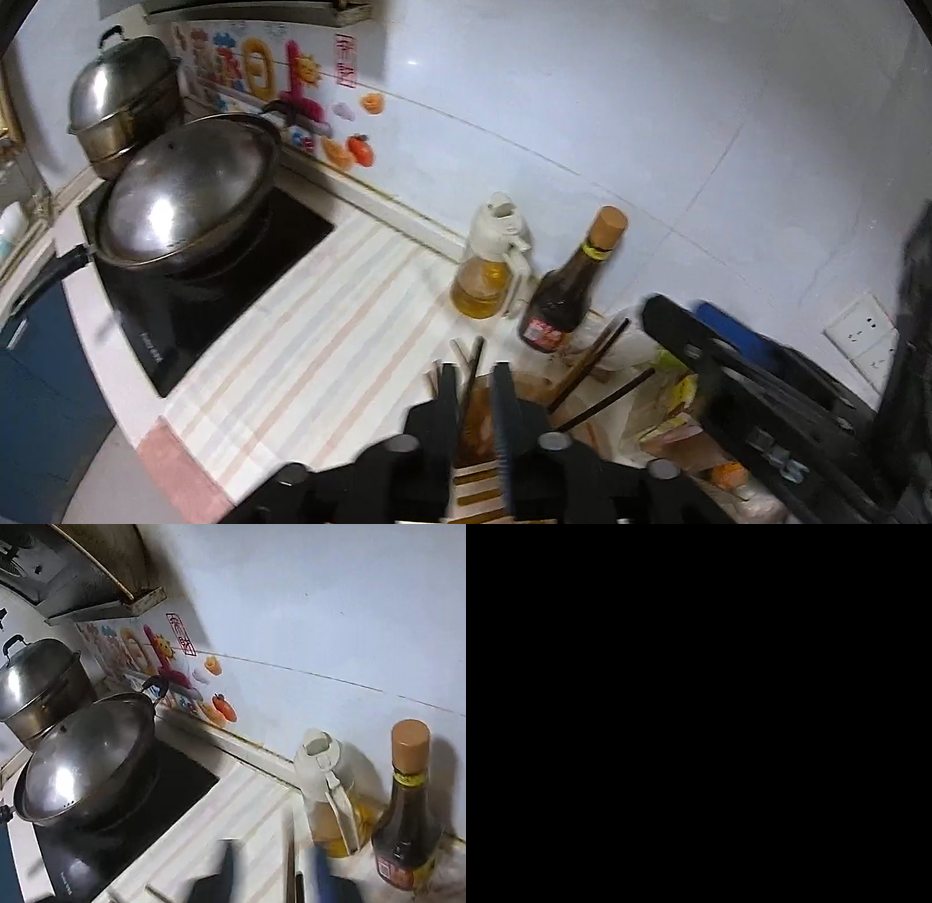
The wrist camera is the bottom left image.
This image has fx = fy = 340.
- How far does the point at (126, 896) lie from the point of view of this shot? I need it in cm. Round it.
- Maybe 49 cm.
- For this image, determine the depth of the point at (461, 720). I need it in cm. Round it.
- 24 cm or so.
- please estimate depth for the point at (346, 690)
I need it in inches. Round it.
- Looks like 13 in.
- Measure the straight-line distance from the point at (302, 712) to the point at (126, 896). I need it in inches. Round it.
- Somewhere around 16 in.
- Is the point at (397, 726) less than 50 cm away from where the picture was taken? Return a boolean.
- true
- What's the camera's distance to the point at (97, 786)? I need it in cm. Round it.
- Close to 49 cm.
